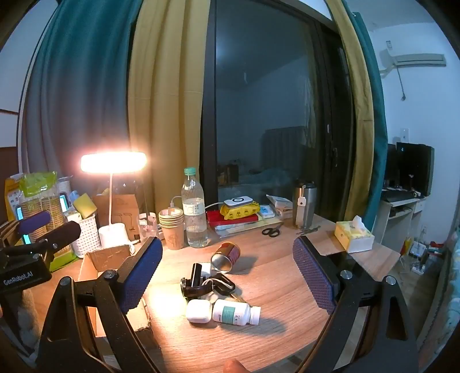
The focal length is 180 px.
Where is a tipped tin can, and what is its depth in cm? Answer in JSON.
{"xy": [226, 256], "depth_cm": 37.7}
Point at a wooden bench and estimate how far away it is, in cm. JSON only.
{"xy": [287, 287], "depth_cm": 32.0}
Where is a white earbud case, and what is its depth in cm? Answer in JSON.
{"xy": [199, 310], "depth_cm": 24.8}
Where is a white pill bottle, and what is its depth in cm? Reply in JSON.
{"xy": [236, 312], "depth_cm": 22.9}
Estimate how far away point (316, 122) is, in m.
1.064
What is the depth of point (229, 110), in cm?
75.5
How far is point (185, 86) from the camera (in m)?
0.529
